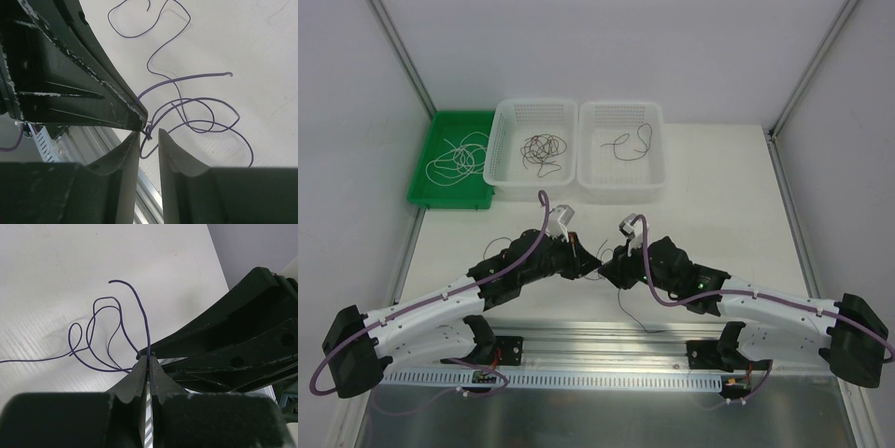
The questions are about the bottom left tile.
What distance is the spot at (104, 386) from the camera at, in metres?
0.293 m
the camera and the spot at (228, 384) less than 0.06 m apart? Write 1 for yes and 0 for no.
0
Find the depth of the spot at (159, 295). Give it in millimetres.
402 mm
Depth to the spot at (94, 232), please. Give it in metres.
0.311 m
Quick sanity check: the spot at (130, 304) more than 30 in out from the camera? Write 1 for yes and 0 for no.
0
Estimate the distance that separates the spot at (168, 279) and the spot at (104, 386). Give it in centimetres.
27.9 cm
